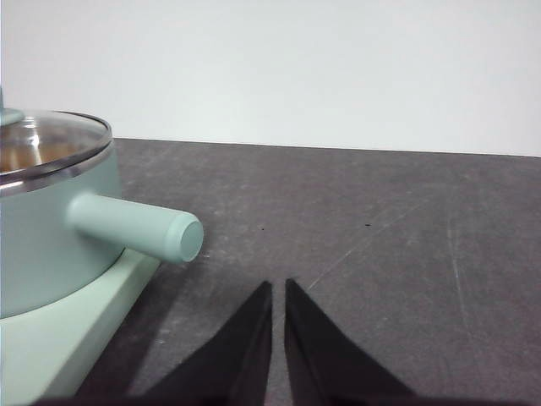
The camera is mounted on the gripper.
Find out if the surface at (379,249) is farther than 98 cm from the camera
No
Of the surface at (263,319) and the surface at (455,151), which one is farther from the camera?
The surface at (455,151)
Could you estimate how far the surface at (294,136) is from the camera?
72.9 cm
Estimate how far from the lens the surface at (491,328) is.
31.3 cm
